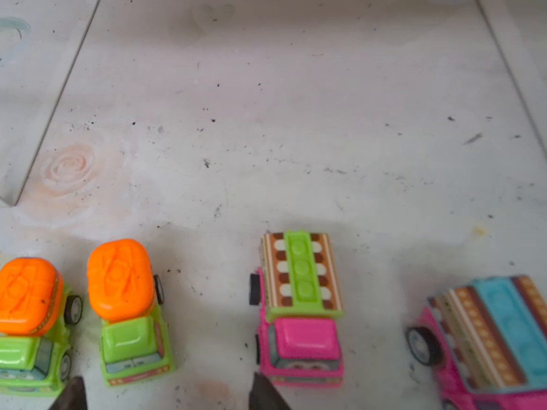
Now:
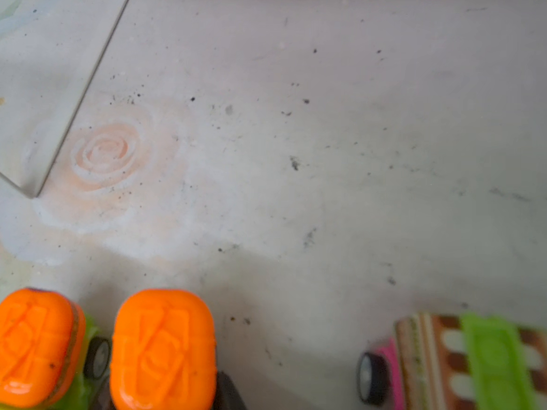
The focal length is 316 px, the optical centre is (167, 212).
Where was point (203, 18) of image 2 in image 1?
[139, 63]
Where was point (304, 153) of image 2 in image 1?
[212, 156]
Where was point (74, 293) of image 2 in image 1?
hidden
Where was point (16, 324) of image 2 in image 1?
[15, 279]
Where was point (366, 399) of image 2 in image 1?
[251, 302]
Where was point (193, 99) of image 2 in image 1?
[134, 123]
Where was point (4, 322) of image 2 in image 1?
[6, 279]
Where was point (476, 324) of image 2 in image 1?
[290, 235]
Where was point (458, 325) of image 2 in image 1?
[282, 237]
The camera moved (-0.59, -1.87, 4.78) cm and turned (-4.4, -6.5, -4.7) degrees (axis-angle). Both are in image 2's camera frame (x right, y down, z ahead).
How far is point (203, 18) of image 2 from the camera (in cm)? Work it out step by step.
Match in image 1: (139, 63)
Lens distortion: small, but non-square pixels can throw off triangulation
Estimated depth ~ 17.7 cm
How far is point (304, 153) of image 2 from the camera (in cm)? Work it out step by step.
Match in image 1: (212, 156)
Lens distortion: small
Without the rotation = (212, 156) rotated by (4.4, 6.5, 4.7) degrees = (256, 134)
Shift in x = 256 - 304 = -48 px
Pixels from centre = 256 - 167 = 89 px
Depth = (focal length * move right - pixels from centre * move ahead) / shift = (316 * (-0.59) - 89 * 4.78) / (-48) = (-186.44 - 425.42) / (-48) = -611.86 / (-48) = 12.7 cm
